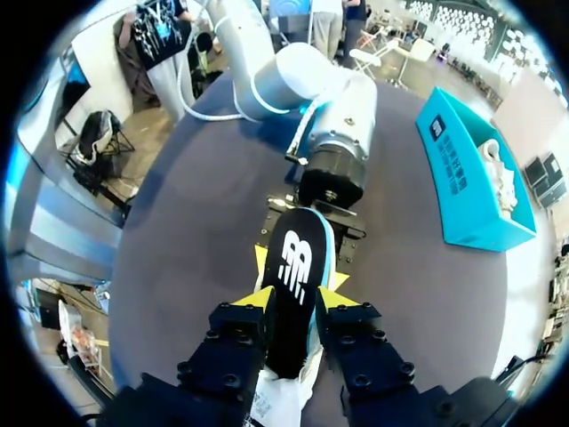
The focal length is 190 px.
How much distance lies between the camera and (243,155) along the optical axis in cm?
33.1

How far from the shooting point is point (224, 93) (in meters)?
0.422

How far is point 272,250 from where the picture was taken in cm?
16.0

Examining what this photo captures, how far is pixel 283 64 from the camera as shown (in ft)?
0.617

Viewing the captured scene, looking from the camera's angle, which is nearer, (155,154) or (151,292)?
(151,292)

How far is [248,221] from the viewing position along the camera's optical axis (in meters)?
0.282

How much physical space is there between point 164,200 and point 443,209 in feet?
1.795

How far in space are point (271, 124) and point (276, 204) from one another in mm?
231

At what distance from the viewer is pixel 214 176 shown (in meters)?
0.311

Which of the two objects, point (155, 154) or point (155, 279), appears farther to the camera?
point (155, 154)

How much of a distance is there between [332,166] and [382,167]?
0.221 metres

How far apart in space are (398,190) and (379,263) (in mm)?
149

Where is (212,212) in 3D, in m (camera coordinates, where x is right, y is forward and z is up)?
(-0.140, 0.285, 0.011)

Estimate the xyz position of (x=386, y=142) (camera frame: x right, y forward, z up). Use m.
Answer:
(0.202, 0.365, 0.172)

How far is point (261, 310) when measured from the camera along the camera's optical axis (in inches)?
3.38

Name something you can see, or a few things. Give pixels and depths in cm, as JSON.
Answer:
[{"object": "insole", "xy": [293, 268], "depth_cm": 14.8}]

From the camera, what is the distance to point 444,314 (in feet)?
0.752
